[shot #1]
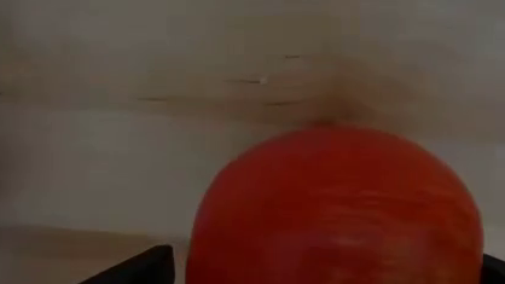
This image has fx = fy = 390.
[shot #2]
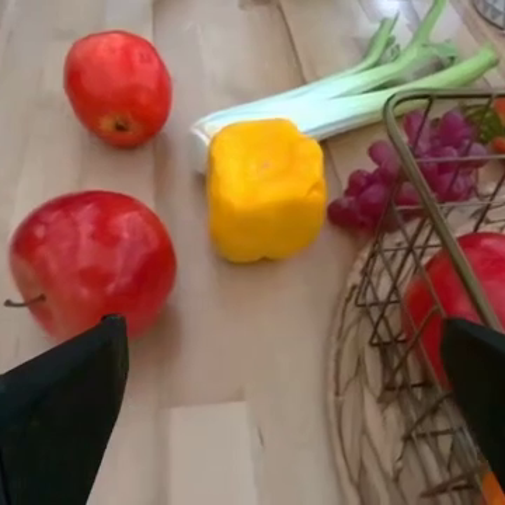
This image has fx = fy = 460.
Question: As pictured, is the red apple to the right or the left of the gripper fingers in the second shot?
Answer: Left

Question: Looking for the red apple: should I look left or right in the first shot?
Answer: Right

